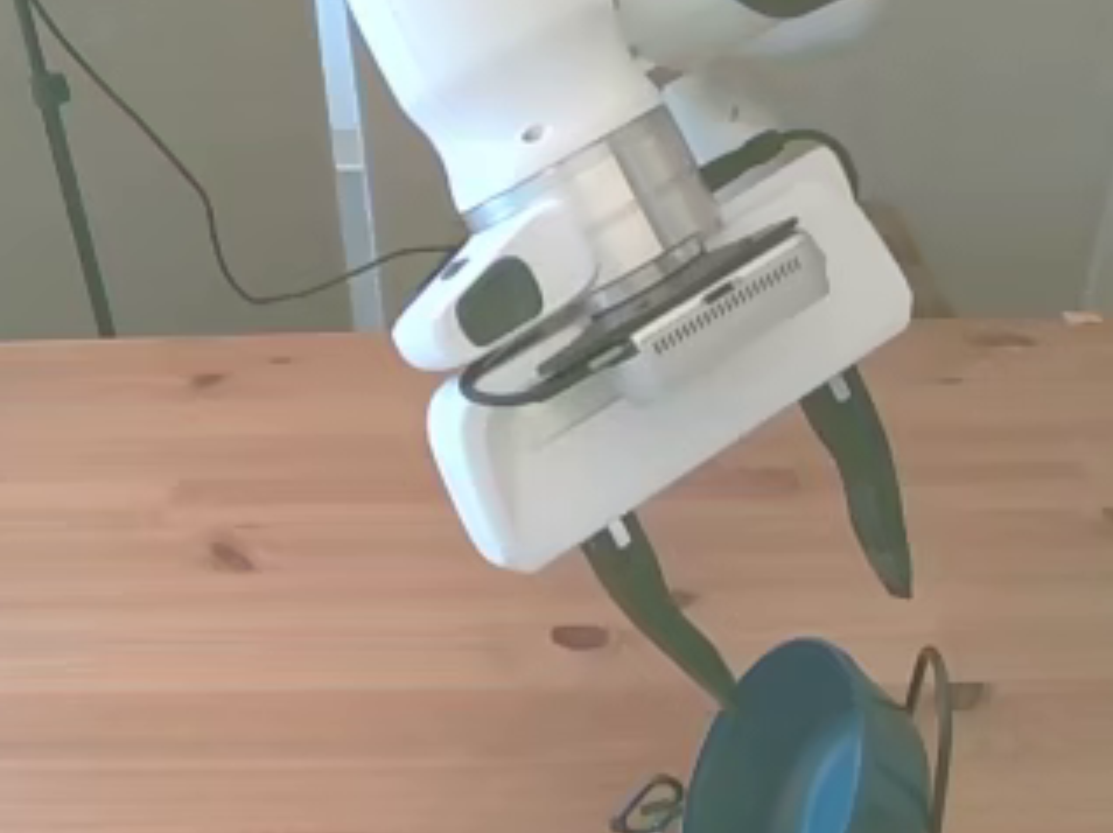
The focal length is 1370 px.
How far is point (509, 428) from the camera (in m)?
0.496
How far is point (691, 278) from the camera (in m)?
0.504
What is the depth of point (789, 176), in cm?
52.9
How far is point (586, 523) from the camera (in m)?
0.508
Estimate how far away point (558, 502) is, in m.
0.502
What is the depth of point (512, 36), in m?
0.466
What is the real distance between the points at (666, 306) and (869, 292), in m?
0.086
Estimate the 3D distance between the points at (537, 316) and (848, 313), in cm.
13.4
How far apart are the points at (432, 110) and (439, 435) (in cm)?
11.6
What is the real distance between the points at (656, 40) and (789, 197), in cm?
7.9
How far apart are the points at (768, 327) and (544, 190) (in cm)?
10.8
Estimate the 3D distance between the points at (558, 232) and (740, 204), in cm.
8.7
